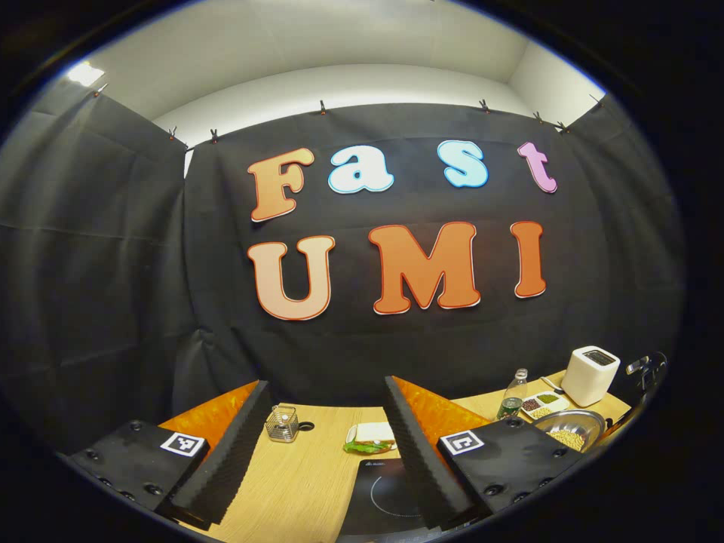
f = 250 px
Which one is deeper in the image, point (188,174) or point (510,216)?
point (188,174)
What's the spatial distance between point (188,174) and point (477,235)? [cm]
122.6
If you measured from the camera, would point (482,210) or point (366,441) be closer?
point (366,441)
